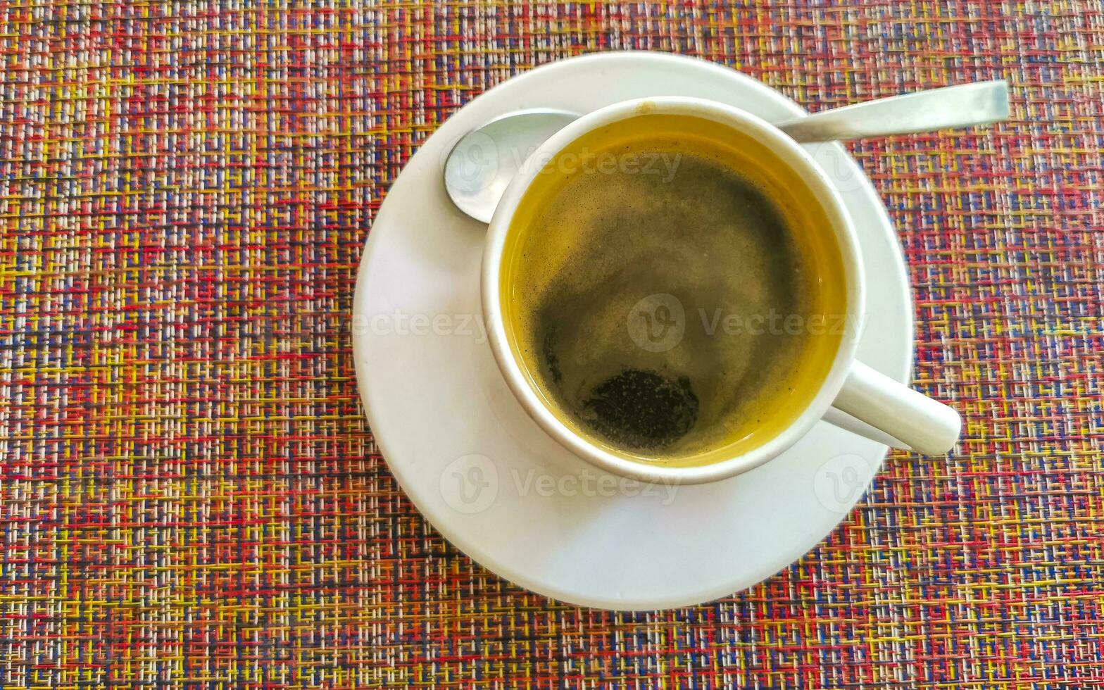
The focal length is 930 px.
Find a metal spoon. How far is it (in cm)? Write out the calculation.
Position in the image: (843, 124)
Edge pixels: (445, 163), (1006, 102)
Size in pixels = √((1006 − 445)² + (163 − 102)²) = 564 px
Actual size ≈ 14.7 cm
Distance = focal length × actual size ÷ size in pixels = 930 × 14.7 ÷ 564 = 24.2 cm
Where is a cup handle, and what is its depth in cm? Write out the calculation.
Position in the image: (897, 412)
Edge pixels: (843, 388), (957, 439)
Size in pixels = √((957 − 843)² + (439 − 388)²) = 125 px
Actual size ≈ 2.9 cm
Distance = focal length × actual size ÷ size in pixels = 930 × 2.9 ÷ 125 = 21.6 cm
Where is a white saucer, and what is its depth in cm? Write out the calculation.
Position in the image: (530, 468)
Edge pixels: (384, 203), (786, 565)
Size in pixels = √((786 − 384)² + (565 − 203)²) = 541 px
Actual size ≈ 14.5 cm
Distance = focal length × actual size ÷ size in pixels = 930 × 14.5 ÷ 541 = 24.9 cm
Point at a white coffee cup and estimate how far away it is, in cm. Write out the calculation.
Position in the image: (843, 372)
Edge pixels: (508, 190), (952, 441)
Size in pixels = √((952 − 508)² + (441 − 190)²) = 510 px
Actual size ≈ 11.9 cm
Distance = focal length × actual size ÷ size in pixels = 930 × 11.9 ÷ 510 = 21.7 cm
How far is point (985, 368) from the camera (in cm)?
30.4
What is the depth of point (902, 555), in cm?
29.9
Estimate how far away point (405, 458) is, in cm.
24.8
